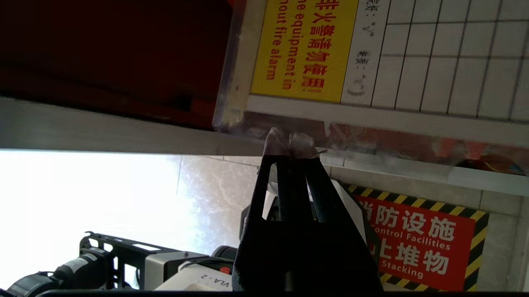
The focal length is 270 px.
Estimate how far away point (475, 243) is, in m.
1.015
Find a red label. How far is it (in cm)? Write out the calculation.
Pixel: (425, 235)
Edge pixels: (402, 277), (416, 207)
Apparent size = √((416 - 402)² + (277 - 207)²) = 71 px
True size ≈ 31.3 cm
Distance from the camera = focal length × true size / apparent size = 270 × 31.3 / 71 = 119.0 cm
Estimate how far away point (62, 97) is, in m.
0.133
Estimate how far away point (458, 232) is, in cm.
103.8
